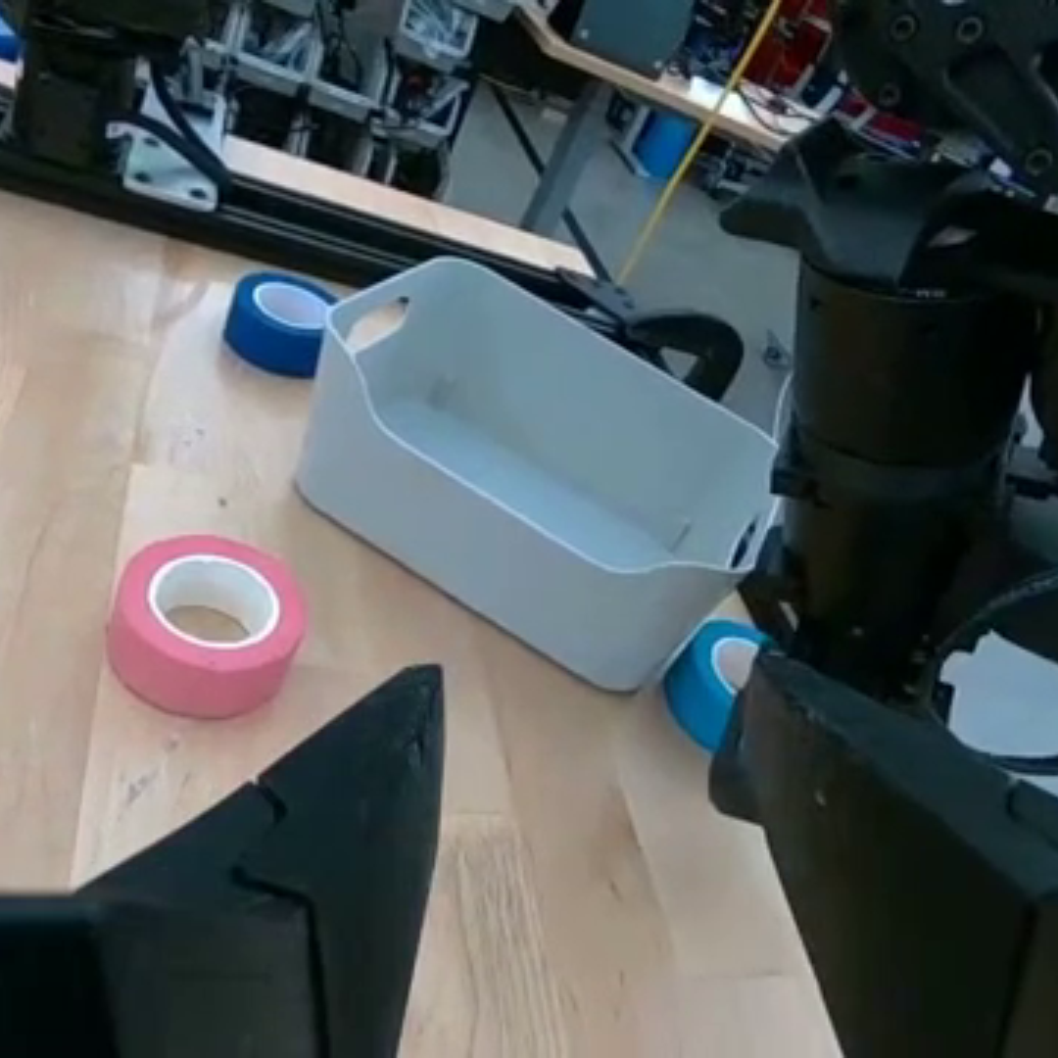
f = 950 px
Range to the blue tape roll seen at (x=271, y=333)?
~47 centimetres
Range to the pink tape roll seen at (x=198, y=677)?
~30 centimetres
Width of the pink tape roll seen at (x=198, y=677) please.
~6 centimetres
